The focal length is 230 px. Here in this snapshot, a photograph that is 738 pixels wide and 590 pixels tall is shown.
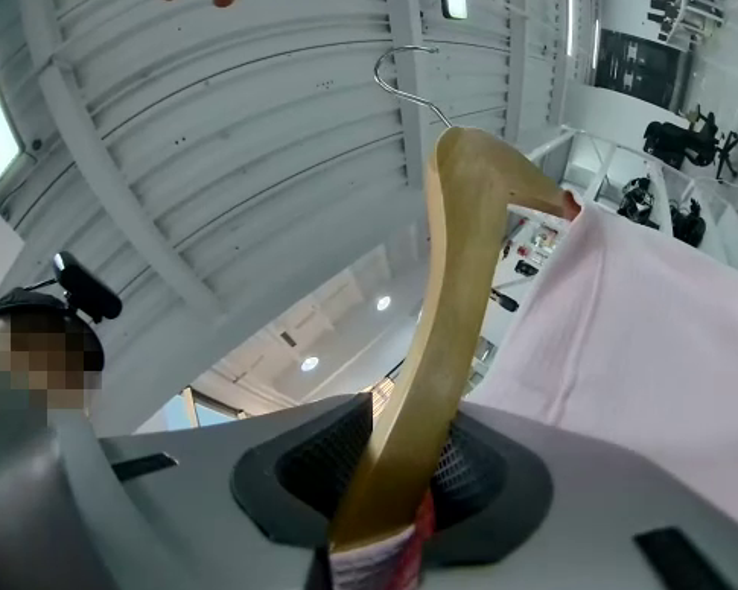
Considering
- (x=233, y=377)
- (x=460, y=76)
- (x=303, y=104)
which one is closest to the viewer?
(x=303, y=104)

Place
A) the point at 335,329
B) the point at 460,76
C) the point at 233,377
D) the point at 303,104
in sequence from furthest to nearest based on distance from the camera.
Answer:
1. the point at 335,329
2. the point at 233,377
3. the point at 460,76
4. the point at 303,104

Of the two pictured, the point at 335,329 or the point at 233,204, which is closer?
the point at 233,204

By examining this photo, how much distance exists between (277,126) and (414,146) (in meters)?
1.08

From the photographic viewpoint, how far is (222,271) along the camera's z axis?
1459 mm

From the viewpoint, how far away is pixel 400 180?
1.93m

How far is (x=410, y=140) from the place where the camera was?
1.64 metres

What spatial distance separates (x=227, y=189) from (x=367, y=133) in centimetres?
105.4

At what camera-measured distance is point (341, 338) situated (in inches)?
256.18

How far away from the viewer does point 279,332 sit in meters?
4.97

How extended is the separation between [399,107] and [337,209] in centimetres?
97.0

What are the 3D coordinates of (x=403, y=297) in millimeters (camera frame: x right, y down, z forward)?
(1091, 79, 7155)

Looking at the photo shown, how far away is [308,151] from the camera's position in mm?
1345

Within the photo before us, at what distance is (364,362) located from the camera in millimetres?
6799

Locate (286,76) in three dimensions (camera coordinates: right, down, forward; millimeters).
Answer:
(-515, -1239, 985)

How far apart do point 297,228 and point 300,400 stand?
641.5cm

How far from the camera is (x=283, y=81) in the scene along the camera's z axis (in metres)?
0.99

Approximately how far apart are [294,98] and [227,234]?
3.083 feet

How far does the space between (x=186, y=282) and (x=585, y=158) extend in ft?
12.06

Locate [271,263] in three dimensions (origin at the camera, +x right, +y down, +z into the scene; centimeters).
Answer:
(-70.4, -21.7, 160.9)

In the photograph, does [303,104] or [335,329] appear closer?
[303,104]

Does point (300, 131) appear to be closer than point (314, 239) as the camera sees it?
Yes

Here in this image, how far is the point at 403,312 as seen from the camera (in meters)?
7.26
